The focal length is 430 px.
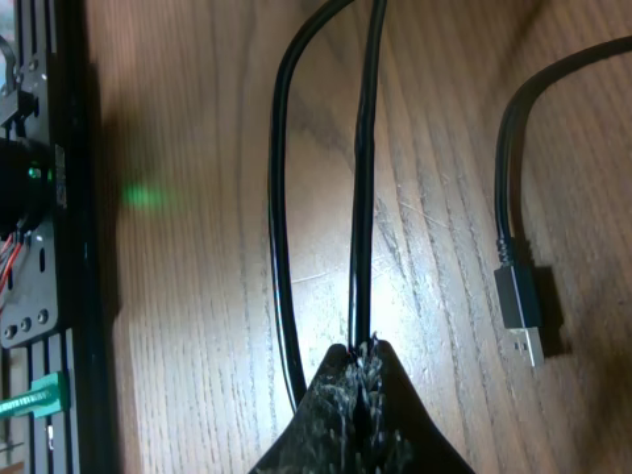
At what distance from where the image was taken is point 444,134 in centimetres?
16.7

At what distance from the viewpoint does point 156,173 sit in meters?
0.27

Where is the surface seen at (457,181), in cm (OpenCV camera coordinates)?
(5.5, -2.2, 16.2)

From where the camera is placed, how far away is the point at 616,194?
0.429ft

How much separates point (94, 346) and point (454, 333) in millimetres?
230

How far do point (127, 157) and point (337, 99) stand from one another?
163mm

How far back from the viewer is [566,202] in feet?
0.46

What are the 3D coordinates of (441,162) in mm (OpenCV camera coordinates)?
(50, -30, 166)

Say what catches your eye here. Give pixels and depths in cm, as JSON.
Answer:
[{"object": "USB plug", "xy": [519, 296], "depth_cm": 13.4}, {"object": "rail", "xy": [48, 198], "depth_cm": 28.3}]

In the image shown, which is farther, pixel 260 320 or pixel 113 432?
pixel 113 432

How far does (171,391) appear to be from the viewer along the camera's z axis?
0.24m

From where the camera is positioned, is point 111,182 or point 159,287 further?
point 111,182

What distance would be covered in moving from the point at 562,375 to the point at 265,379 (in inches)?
5.07

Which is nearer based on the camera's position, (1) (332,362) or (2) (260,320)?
(1) (332,362)

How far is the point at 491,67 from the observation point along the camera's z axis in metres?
0.16

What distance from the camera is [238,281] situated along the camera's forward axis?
222mm

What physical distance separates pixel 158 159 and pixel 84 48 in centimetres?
14.3

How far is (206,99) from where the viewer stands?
0.828 feet
